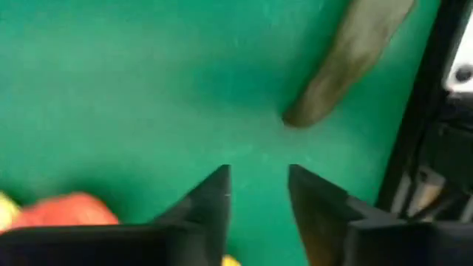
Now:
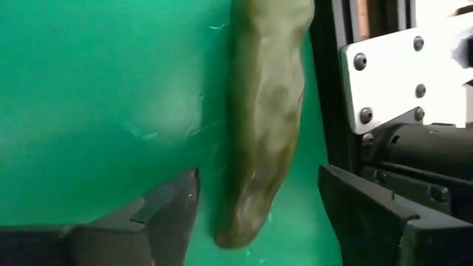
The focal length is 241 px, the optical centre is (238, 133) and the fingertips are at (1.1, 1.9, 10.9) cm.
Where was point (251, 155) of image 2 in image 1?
[335, 50]
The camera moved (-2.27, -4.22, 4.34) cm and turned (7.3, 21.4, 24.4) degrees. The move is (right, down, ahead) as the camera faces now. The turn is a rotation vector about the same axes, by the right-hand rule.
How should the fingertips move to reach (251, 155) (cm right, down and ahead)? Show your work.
Match in image 1: (335, 50)
Lens distortion: small
With the camera's turn undone = (335, 50) rotated by (-7.3, -21.4, -24.4) degrees = (209, 74)
Disparity in y = 74 − 155 = -81 px
Pixels from centre = 74 − 133 = -59 px
Depth = (focal length × move down − pixels from centre × move ahead) / disparity = (241 × (-4.22) − (-59) × 4.34) / (-81) = (-1017.02 − (-256.06)) / (-81) = -760.96 / (-81) = 9.4 cm
Right of the camera = (x − centre x) × depth / focal length = (251 − 238) × 9.4 / 241 = 0.5 cm
Down from the camera = (y − centre y) × depth / focal length = (155 − 133) × 9.4 / 241 = 0.9 cm
From the fingertips = (right, down, depth) − fingertips = (0.5, 0.9, 9.4) − (1.1, 1.9, 10.9) = (-0.6, -1.0, -1.5) cm
Would the fingertips close on that exact spot? maybe
